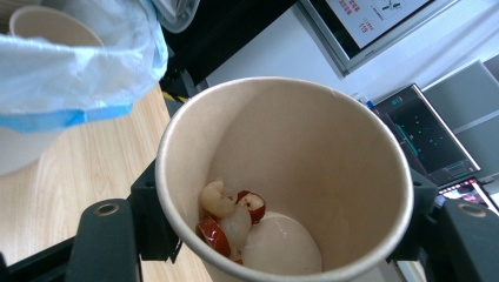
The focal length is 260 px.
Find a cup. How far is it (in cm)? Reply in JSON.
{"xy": [272, 134], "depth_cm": 12.1}
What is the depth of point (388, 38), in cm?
126.7
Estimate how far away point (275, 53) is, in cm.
162.0
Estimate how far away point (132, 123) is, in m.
0.495
